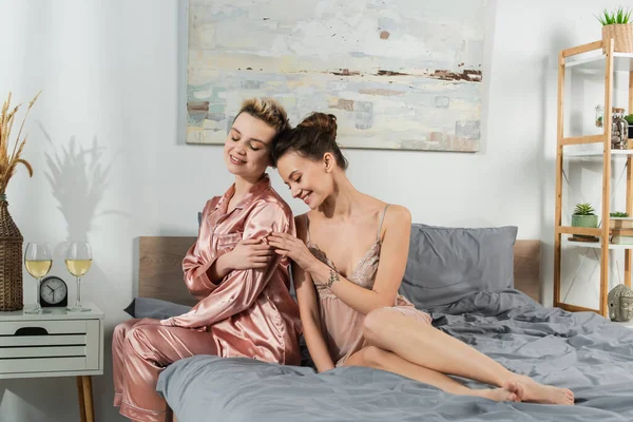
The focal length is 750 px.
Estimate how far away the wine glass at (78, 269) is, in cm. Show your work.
Opposite edges: (78, 241), (78, 311)
Actual span ≈ 24.5 cm
Apparent span = 311 − 241 = 70 px
Distance = focal length × actual span / apparent span = 750 × 24.5 / 70 = 262.5 cm
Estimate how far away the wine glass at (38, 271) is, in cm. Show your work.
Opposite edges: (37, 242), (37, 313)
Actual span ≈ 24.3 cm
Apparent span = 313 − 242 = 71 px
Distance = focal length × actual span / apparent span = 750 × 24.3 / 71 = 256.7 cm
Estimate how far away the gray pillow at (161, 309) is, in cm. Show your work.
Opposite edges: (126, 306), (189, 310)
Actual span ≈ 22.9 cm
Apparent span = √((189 − 126)² + (310 − 306)²) = 63 px
Distance = focal length × actual span / apparent span = 750 × 22.9 / 63 = 272.6 cm
